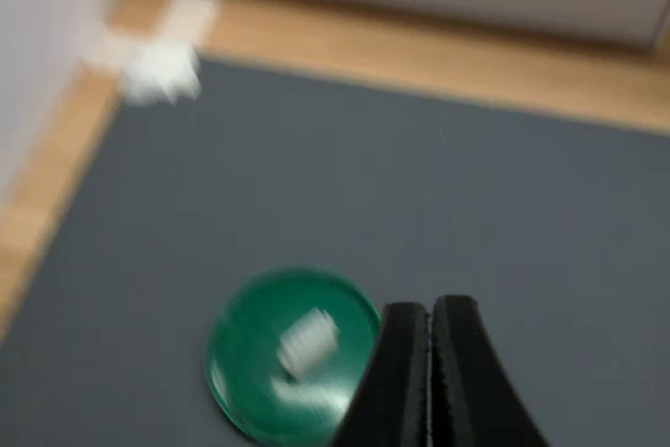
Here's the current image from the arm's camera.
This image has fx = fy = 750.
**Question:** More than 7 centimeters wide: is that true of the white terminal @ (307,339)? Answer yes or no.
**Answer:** No

